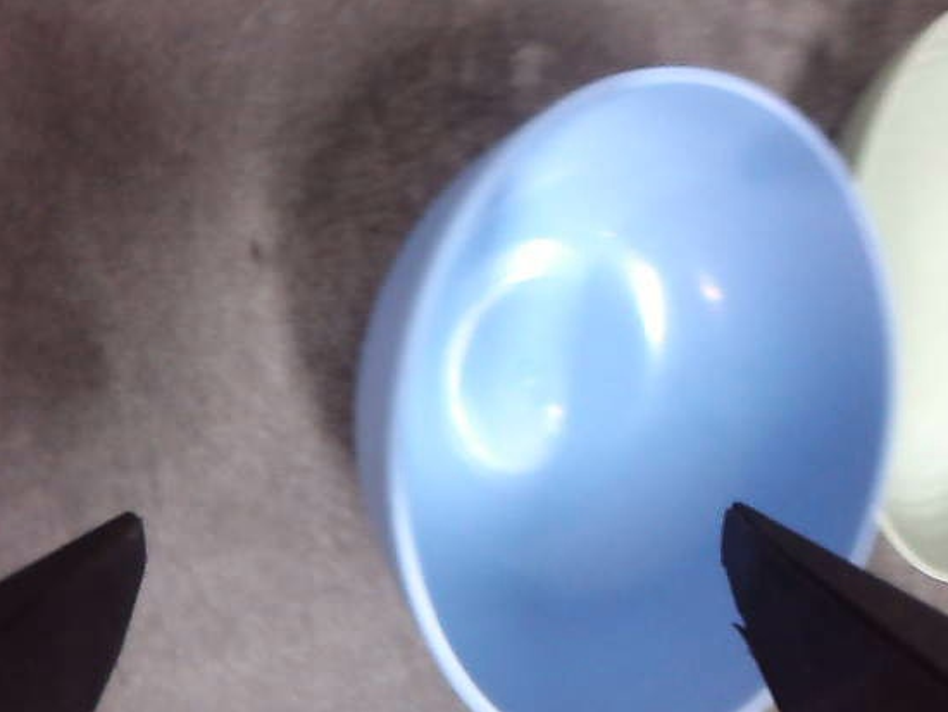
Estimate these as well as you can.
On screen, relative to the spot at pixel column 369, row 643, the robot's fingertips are higher.
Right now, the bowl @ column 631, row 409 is 4.2in from the gripper tips.
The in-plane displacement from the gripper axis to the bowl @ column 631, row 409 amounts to 2.1in to the right and 0.8in down.
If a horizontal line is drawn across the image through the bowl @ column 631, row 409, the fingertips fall below it.
